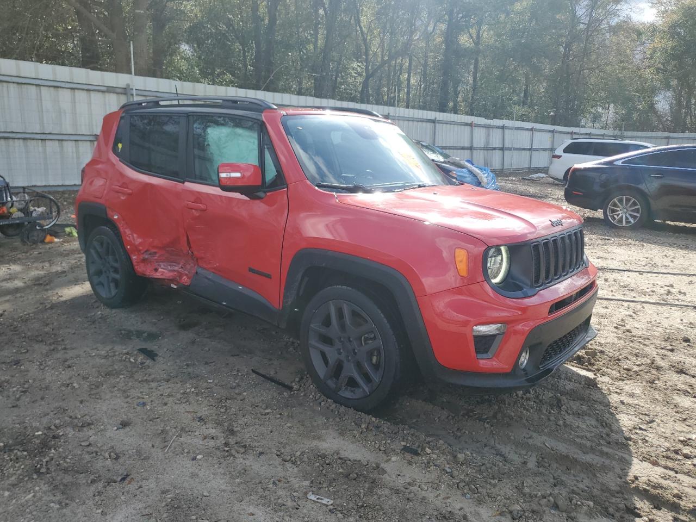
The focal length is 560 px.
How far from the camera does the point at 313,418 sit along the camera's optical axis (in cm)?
343

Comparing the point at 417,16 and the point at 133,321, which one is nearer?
the point at 133,321

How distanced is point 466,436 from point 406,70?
53.1 meters

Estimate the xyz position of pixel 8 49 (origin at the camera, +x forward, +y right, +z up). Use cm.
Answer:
(1966, -1193, 742)

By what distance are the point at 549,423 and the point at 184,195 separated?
3077 mm

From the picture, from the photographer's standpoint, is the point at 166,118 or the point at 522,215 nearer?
the point at 522,215

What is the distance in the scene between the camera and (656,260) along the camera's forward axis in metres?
7.82

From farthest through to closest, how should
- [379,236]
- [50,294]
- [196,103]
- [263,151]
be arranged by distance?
1. [50,294]
2. [196,103]
3. [263,151]
4. [379,236]

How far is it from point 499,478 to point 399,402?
949mm

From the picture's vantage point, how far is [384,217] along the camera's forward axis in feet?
10.5

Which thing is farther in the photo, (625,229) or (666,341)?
(625,229)

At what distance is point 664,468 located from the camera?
301 centimetres

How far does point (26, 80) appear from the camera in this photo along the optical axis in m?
10.5

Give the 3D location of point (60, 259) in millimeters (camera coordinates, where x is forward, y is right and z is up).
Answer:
(7469, -3843, 25)

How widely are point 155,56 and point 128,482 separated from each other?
89.5ft

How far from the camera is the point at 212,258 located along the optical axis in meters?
4.20

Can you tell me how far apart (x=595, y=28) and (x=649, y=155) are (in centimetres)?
3553

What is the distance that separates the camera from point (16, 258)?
7461 millimetres

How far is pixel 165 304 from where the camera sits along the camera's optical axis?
5566 mm

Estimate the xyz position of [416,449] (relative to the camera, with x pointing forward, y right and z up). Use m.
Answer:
(3.11, 0.38, -1.05)

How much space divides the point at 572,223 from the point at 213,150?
8.65ft

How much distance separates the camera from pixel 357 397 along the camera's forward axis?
3.44 meters

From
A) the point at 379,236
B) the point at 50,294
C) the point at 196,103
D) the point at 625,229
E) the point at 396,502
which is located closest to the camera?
the point at 396,502
